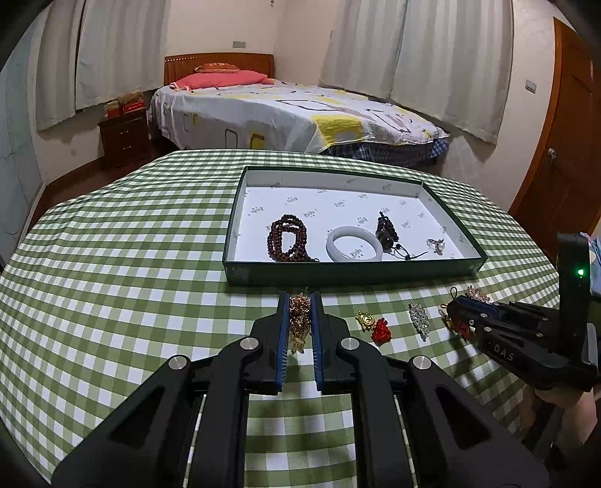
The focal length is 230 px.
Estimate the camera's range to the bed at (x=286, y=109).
61.4 cm
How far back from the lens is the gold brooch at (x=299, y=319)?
12.8 cm
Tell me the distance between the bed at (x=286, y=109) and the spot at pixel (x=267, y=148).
14.4 cm
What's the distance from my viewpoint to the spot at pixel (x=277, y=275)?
21.2 cm
